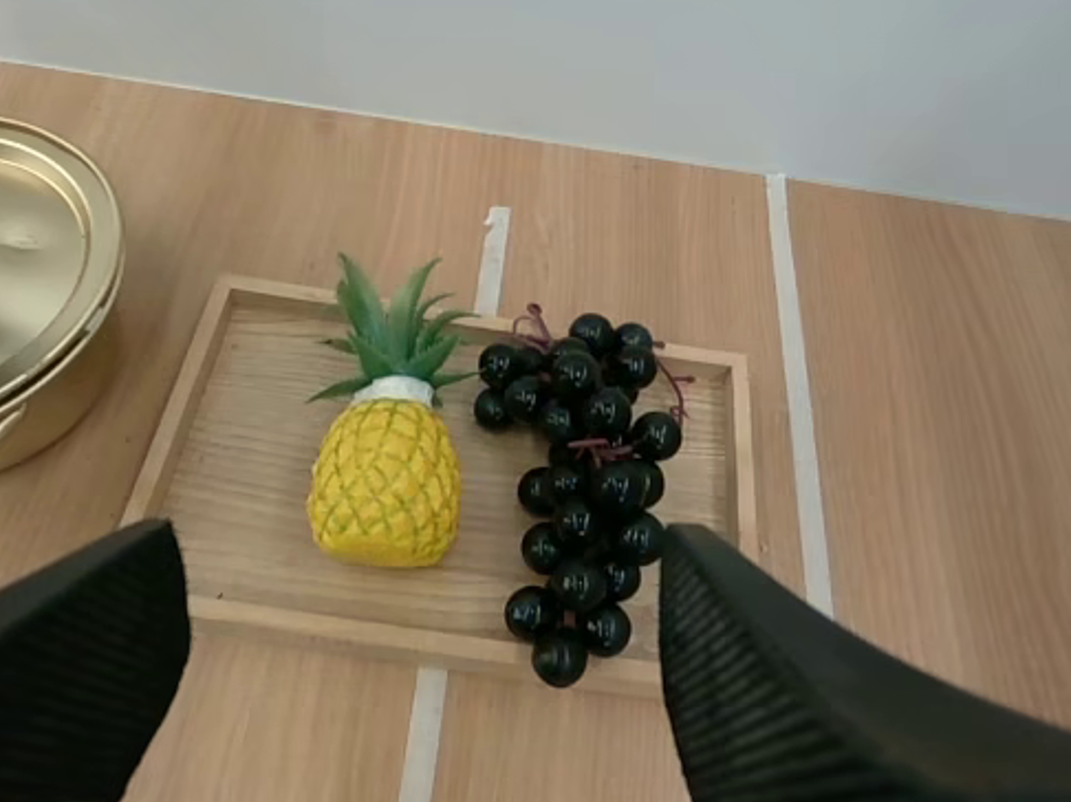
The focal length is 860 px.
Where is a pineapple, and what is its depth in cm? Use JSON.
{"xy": [384, 501], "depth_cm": 31.4}
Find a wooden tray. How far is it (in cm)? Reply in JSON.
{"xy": [228, 472], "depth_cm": 37.2}
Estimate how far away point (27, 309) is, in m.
0.334
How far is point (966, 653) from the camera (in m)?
0.371
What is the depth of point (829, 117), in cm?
48.6
